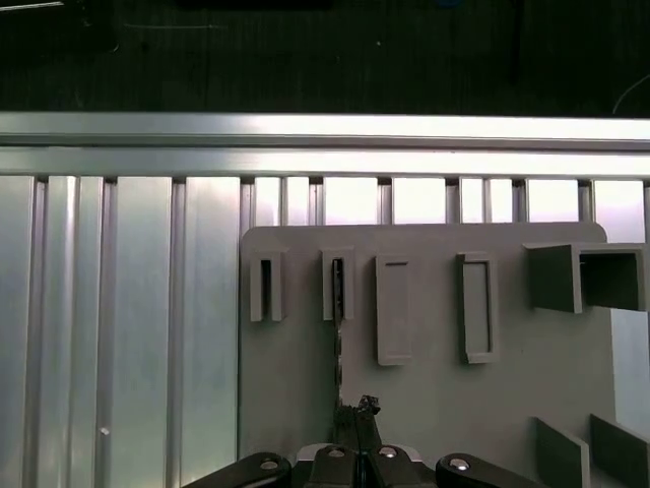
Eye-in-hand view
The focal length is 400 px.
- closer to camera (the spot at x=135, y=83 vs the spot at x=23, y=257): The spot at x=23, y=257.
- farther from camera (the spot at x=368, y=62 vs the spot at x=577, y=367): The spot at x=368, y=62.
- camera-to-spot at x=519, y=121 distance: 236 millimetres.
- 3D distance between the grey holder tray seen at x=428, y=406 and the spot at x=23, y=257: 242 millimetres.
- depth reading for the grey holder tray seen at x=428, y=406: 222 millimetres.
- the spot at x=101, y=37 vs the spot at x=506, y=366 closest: The spot at x=506, y=366.
